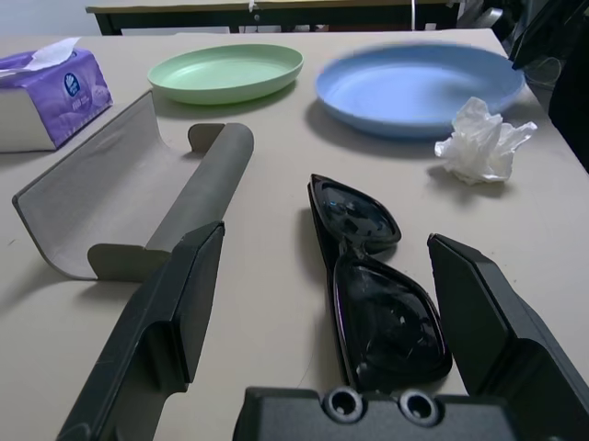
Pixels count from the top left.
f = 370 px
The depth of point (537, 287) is 7.0 inches.
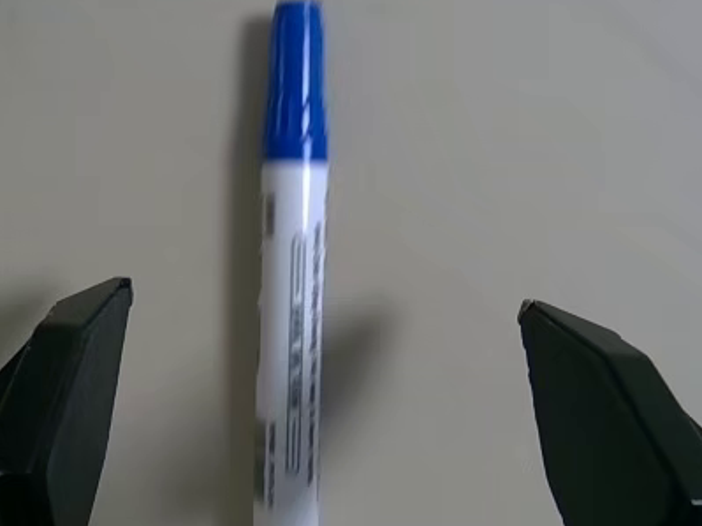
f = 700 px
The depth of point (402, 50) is 6.1 inches.
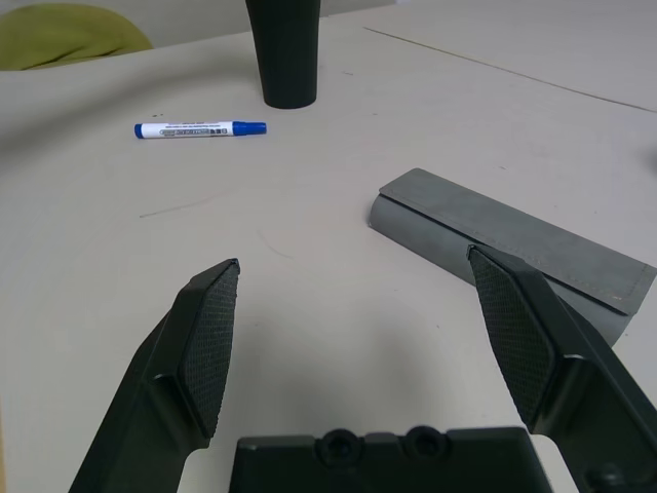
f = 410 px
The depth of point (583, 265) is 8.3 inches.
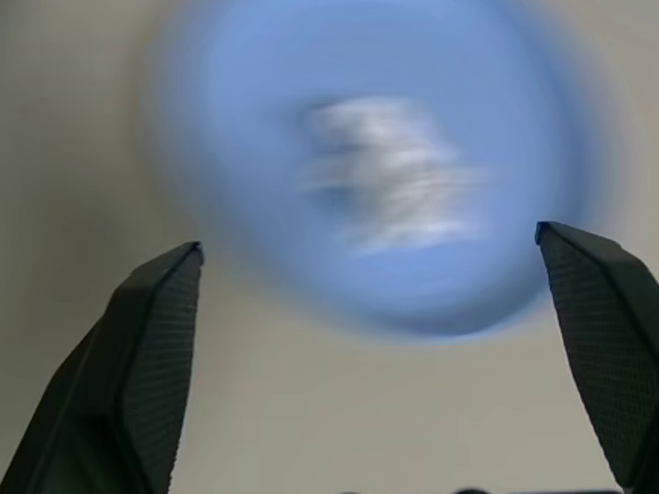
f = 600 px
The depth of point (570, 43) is 12.4 inches.
